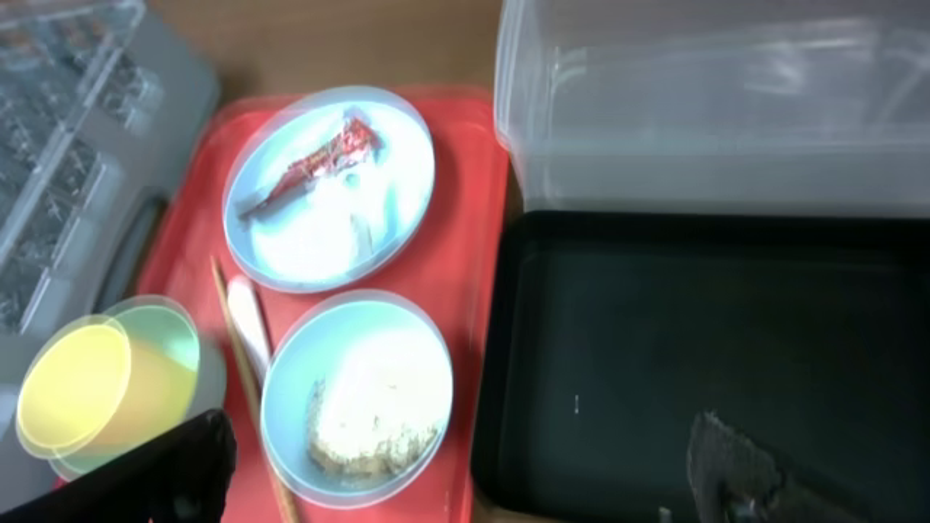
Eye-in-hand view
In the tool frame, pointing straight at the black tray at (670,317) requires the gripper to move down.
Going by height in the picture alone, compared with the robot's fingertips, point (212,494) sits lower.
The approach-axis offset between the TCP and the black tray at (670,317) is 7.3 in.
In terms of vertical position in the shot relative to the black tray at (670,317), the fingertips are further down.
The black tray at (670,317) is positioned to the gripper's right.
